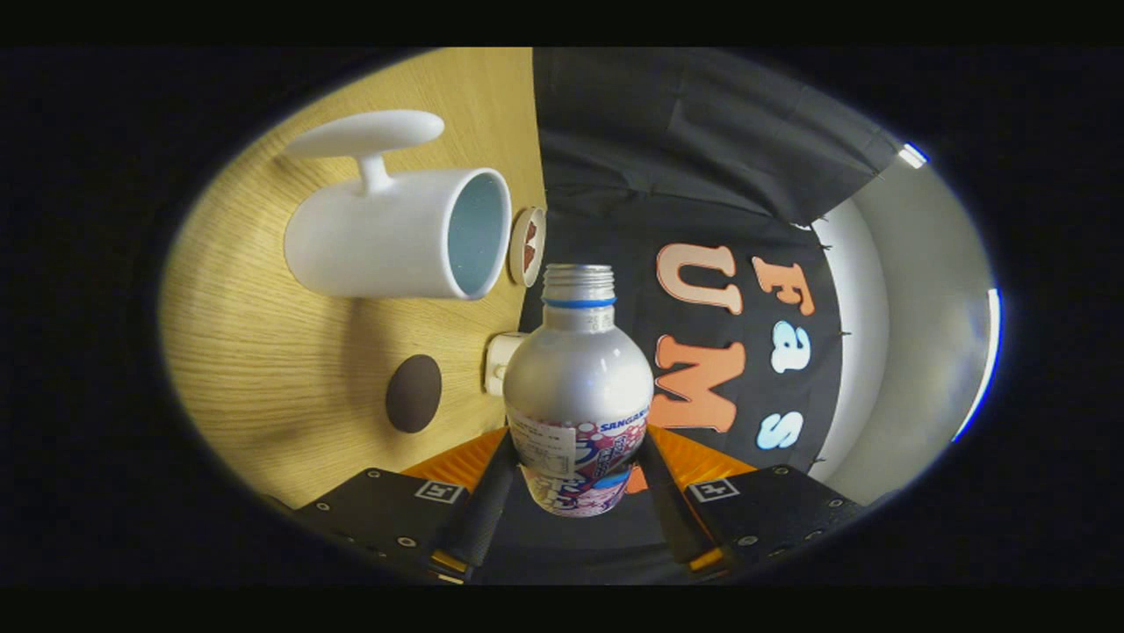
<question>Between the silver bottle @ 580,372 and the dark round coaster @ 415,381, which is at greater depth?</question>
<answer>The dark round coaster is deeper.</answer>
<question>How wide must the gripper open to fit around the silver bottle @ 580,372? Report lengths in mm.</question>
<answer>It's about 60 mm across.</answer>
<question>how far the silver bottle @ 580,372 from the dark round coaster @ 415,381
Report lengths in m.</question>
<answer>0.229 m or so.</answer>
